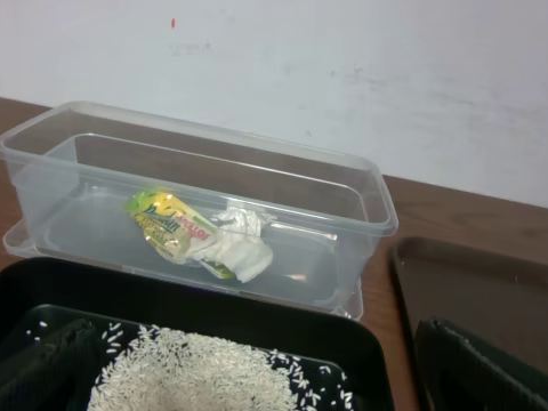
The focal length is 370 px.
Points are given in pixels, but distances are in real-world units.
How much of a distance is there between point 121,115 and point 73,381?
34.8 cm

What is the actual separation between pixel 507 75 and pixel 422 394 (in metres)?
0.480

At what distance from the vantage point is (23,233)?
1.094 feet

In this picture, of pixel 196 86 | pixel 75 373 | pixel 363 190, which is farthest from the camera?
pixel 196 86

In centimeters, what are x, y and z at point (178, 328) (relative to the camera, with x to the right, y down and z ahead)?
(-7.4, 9.5, 28.4)

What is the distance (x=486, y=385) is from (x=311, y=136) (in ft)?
1.833

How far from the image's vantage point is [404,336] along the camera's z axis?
13.08 inches

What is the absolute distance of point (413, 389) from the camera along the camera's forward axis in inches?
11.24

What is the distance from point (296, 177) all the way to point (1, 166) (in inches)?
14.10

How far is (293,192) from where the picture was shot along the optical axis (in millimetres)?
398

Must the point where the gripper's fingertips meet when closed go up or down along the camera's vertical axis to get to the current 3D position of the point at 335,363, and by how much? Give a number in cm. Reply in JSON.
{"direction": "down", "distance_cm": 8.8}

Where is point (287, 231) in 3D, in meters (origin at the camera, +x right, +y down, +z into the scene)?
(0.010, 0.020, 0.285)

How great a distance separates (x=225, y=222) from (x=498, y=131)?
50.5 cm

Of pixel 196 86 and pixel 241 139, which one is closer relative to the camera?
pixel 241 139

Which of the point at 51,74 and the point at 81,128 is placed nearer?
the point at 81,128

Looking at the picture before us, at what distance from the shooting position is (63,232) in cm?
31.4

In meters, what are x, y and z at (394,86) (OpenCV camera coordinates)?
(0.180, -0.179, 0.565)

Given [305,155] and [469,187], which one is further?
[469,187]

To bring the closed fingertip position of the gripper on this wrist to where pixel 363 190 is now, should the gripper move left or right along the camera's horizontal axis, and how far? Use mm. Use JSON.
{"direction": "right", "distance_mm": 94}

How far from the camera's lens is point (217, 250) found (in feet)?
0.993

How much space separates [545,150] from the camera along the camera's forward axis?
59.8cm

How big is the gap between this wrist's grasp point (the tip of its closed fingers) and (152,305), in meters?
0.204

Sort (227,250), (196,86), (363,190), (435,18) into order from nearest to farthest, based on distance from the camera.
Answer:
(227,250) → (363,190) → (435,18) → (196,86)

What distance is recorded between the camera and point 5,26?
55.4cm

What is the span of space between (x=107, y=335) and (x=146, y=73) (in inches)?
17.40

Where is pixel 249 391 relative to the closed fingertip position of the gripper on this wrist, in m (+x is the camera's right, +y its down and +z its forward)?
(-0.011, 0.093, 0.157)

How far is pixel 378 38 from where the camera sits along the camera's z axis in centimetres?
53.5
